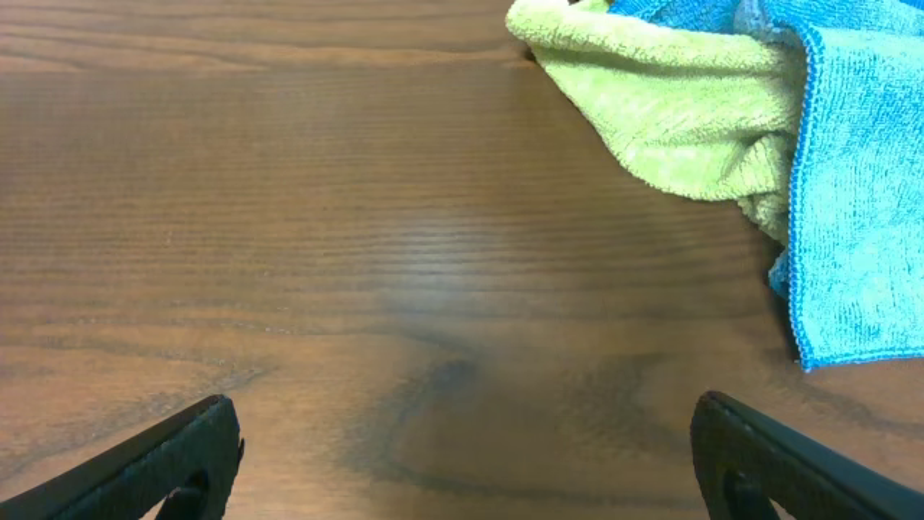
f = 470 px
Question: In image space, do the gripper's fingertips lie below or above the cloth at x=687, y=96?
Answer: The gripper's fingertips appear below the cloth at x=687, y=96 in the image.

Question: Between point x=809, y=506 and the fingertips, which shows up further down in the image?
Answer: In the image, point x=809, y=506 appears further down.

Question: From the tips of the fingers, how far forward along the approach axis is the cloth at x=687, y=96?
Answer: About 153 mm.

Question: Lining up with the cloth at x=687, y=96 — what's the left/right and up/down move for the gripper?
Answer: Translate 104 mm to the right and 50 mm up.

